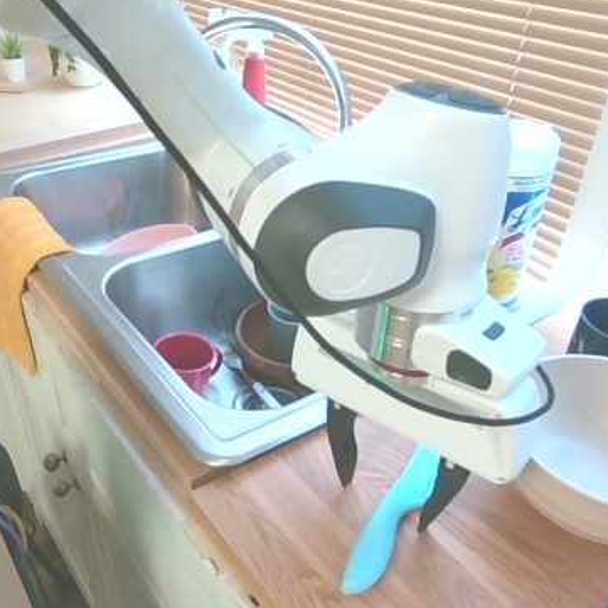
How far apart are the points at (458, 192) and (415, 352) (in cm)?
11.0
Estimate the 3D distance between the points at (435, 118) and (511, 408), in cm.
18.9
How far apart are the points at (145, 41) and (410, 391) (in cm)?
29.7
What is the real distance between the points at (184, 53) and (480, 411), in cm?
30.2
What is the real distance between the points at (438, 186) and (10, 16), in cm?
23.8
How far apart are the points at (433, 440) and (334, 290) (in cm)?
17.6
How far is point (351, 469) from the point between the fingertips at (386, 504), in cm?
4.3
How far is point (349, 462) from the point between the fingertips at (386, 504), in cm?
4.8
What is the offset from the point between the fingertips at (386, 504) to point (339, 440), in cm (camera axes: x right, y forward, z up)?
-4.2, -0.7, 5.7
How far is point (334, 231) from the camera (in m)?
0.357
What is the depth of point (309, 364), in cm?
55.4
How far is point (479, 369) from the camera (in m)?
0.422
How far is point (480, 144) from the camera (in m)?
0.374
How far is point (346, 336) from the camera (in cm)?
51.1
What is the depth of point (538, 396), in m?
0.449
